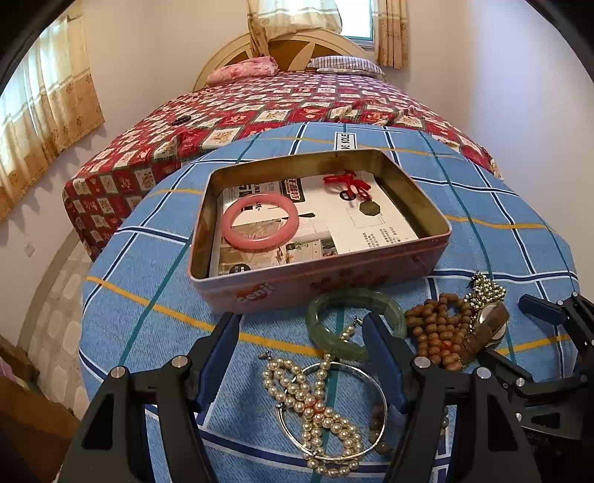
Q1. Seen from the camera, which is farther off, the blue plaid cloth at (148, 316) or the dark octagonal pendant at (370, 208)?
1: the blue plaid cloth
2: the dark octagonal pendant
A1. 2

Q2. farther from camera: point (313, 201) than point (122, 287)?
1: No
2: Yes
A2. 2

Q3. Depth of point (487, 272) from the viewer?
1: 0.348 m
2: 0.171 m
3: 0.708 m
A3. 2

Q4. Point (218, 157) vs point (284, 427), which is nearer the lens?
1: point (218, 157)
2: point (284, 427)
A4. 2

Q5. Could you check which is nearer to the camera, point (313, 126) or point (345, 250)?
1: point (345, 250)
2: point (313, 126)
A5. 1

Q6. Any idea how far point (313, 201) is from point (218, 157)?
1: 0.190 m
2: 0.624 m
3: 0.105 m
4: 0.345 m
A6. 1

